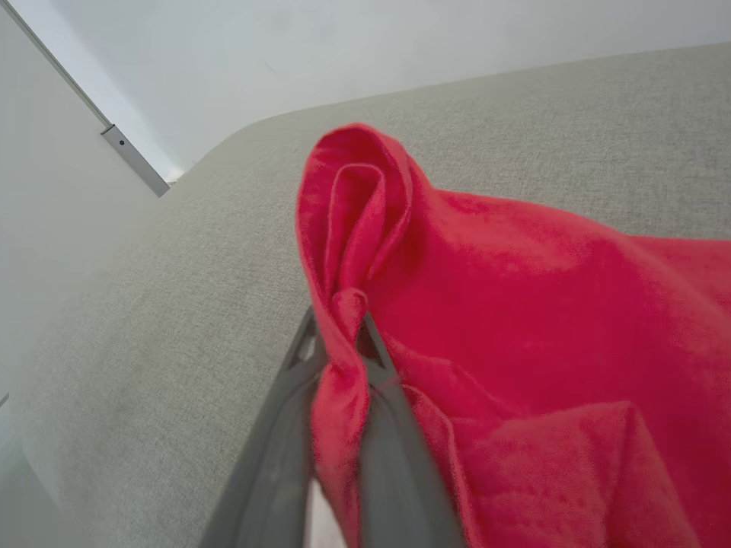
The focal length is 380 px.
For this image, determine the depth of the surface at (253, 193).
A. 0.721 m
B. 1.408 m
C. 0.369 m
C
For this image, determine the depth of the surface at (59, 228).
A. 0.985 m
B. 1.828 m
A
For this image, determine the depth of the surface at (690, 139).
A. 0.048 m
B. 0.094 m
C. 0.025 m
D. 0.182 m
D
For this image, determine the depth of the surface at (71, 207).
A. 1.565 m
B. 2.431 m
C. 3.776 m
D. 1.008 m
D
